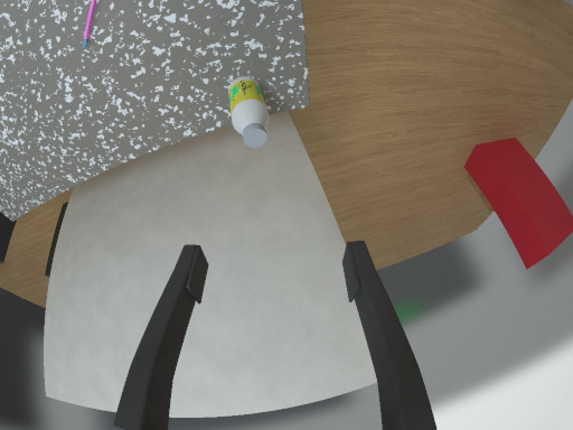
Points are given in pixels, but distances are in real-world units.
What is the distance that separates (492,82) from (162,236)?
7.669ft

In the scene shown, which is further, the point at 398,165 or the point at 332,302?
the point at 398,165

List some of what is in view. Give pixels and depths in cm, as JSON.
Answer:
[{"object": "pencil", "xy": [88, 24], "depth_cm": 18.8}, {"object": "bottle", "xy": [249, 111], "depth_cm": 29.8}]

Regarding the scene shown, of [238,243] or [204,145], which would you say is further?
[204,145]

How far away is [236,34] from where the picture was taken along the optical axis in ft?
0.953

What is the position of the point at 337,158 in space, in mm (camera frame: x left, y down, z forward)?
(-357, -397, 1670)

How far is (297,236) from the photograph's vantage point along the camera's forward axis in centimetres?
52.6

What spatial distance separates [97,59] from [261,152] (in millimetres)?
491

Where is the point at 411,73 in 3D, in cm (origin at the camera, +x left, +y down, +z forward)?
(-74.6, -84.7, 116.9)

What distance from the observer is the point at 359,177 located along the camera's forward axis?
1.910 m

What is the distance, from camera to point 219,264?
509 mm

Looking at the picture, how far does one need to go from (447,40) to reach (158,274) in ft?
5.845

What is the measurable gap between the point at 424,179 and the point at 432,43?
4.738ft

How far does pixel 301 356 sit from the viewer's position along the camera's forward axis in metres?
0.393

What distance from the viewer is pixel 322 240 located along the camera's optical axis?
0.515 meters

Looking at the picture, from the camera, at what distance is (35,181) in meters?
0.354

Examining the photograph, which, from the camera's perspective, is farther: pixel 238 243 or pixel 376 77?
pixel 376 77

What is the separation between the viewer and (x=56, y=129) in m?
0.296
